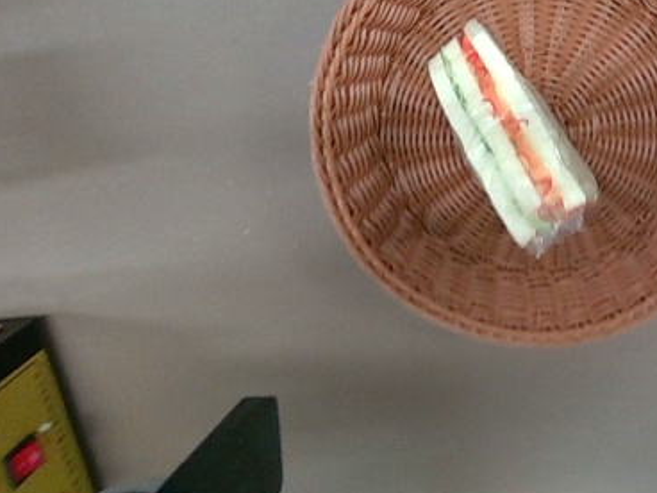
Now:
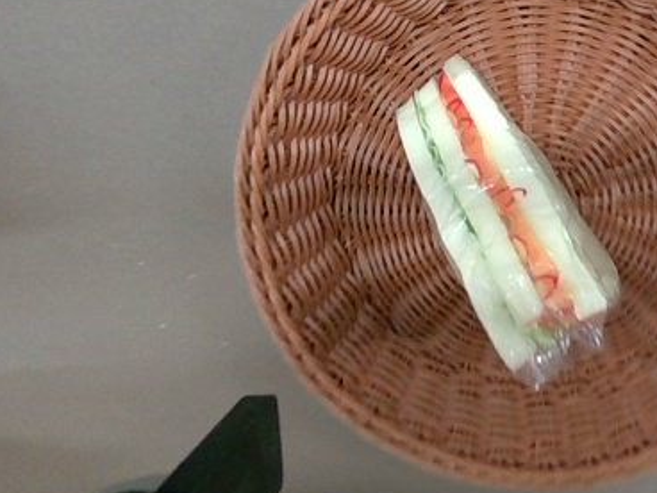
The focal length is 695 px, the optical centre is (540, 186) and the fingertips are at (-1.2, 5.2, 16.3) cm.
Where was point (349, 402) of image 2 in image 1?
[397, 282]
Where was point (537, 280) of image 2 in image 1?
[537, 184]
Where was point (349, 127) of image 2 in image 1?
[390, 75]
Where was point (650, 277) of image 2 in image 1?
[623, 188]
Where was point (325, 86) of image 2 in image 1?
[374, 44]
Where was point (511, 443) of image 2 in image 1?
[518, 313]
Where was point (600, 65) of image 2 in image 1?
[583, 24]
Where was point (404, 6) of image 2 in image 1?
out of view
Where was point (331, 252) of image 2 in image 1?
[378, 171]
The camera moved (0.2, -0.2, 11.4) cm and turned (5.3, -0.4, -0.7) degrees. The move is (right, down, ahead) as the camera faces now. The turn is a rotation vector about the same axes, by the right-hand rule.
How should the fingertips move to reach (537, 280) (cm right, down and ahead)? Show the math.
Match in image 1: (537, 184)
Lens distortion: small
Corrected for the turn = (537, 184) rotated by (-5.3, 0.4, 0.7) degrees = (541, 248)
Disparity in y = 248 - 280 = -32 px
Pixels from centre = 248 - 186 = 62 px
Depth = (focal length * move down - pixels from centre * move ahead) / disparity = (695 * (-0.2) - 62 * 11.4) / (-32) = (-139 - 706.8) / (-32) = -845.8 / (-32) = 26.4 cm
Right of the camera = (x - centre x) * depth / focal length = (537 - 540) * 26.4 / 695 = -0.1 cm
Down from the camera = (y - centre y) * depth / focal length = (280 - 186) * 26.4 / 695 = 3.6 cm
From the fingertips = (right, down, depth) - fingertips = (-0.1, 3.6, 26.4) - (-1.2, 5.2, 16.3) = (1.1, -1.6, 10.1) cm
Between the fingers? no
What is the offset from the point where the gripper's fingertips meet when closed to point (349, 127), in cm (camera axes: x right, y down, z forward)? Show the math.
Match in image 1: (390, 75)
Lens distortion: small
Corrected for the turn = (390, 75) rotated by (-5.3, 0.4, 0.7) degrees = (398, 138)
Disparity in x = 398 - 349 = 49 px
Pixels from centre = 398 - 540 = -142 px
Depth = (focal length * move right - pixels from centre * move ahead) / disparity = (695 * 0.2 - (-142) * 11.4) / 49 = (139 - (-1618.8)) / 49 = 1757.8 / 49 = 35.9 cm
Right of the camera = (x - centre x) * depth / focal length = (349 - 540) * 35.9 / 695 = -9.9 cm
Down from the camera = (y - centre y) * depth / focal length = (127 - 186) * 35.9 / 695 = -3.0 cm
From the fingertips = (right, down, depth) - fingertips = (-9.9, -3.0, 35.9) - (-1.2, 5.2, 16.3) = (-8.7, -8.2, 19.6) cm
Between the fingers? no
